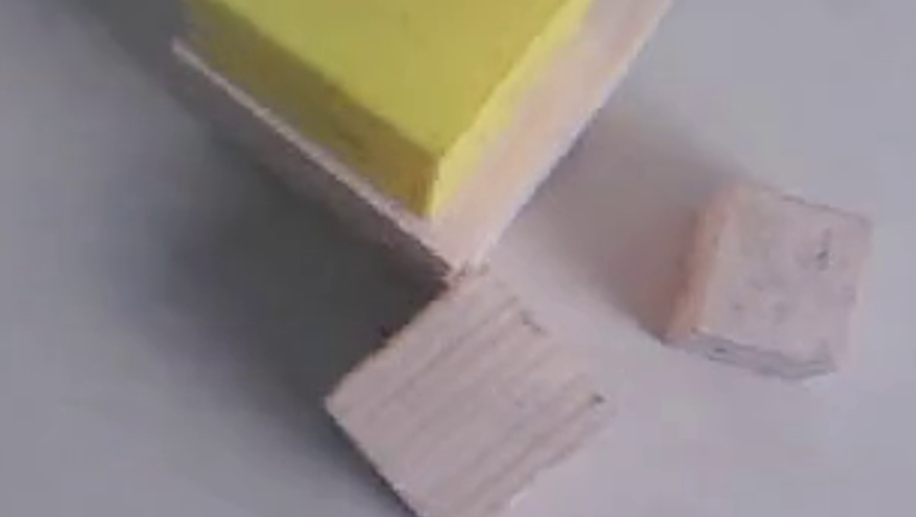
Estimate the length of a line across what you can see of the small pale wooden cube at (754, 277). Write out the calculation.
Actual size ≈ 4.4 cm
Opposite edges: (688, 258), (852, 306)
Apparent size = √((852 - 688)² + (306 - 258)²) = 171 px
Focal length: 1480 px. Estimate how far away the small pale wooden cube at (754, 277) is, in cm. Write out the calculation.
Distance = focal length × actual size / apparent size = 1480 × 4.4 / 171 = 38.1 cm
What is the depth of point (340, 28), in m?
0.261
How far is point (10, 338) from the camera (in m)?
0.385
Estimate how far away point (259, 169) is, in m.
0.398
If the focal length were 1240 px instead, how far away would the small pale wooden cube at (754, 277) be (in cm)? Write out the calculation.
Distance = focal length × actual size / apparent size = 1240 × 4.4 / 171 = 31.9 cm
